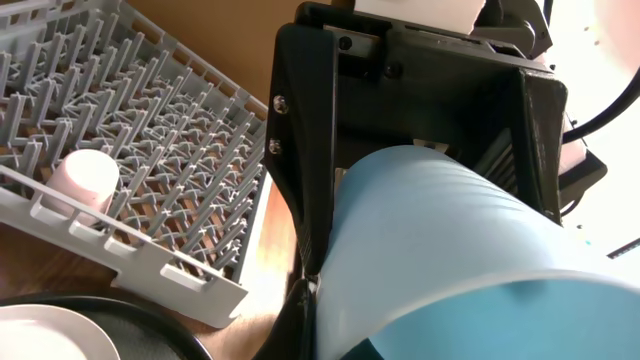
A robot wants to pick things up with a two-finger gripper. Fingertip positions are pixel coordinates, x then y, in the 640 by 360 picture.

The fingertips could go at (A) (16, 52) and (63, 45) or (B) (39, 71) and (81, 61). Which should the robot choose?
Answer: A

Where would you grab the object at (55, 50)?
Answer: [[20, 51], [68, 51]]

